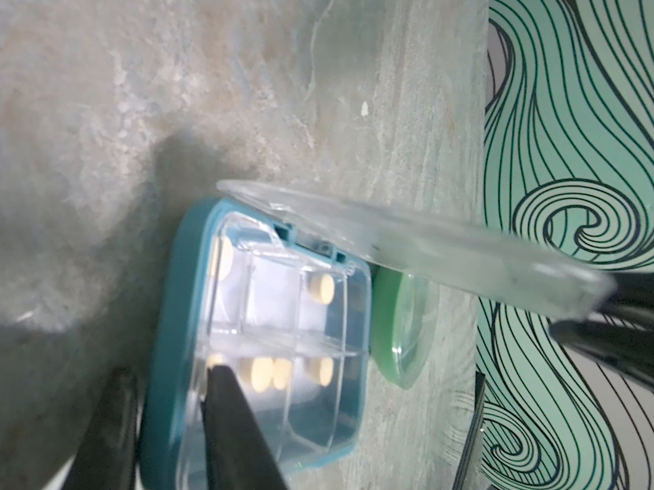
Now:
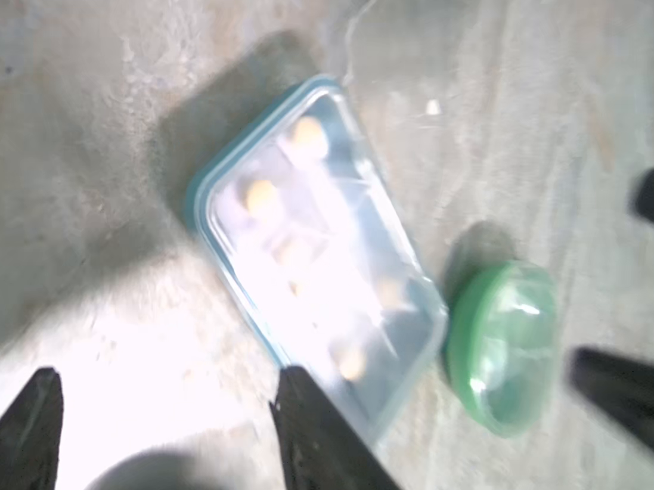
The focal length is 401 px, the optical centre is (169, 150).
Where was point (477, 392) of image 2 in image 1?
[393, 356]
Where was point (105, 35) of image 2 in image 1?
[92, 51]
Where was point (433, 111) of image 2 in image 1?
[364, 112]
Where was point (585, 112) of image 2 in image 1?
[443, 100]
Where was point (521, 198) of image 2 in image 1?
[410, 179]
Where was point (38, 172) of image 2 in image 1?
[16, 251]
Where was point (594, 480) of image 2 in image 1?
[434, 385]
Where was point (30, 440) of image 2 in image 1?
on the gripper
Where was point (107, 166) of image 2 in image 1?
[100, 223]
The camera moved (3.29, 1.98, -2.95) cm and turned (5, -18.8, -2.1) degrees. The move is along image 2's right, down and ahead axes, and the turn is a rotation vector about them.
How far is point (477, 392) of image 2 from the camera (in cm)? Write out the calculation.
Match in image 1: (393, 356)
Lens distortion: small, but non-square pixels can throw off triangulation
Estimated depth ~ 18.2 cm
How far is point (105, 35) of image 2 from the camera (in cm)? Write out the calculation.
Match in image 1: (92, 51)
Lens distortion: small, but non-square pixels can throw off triangulation
Estimated depth ~ 12.1 cm
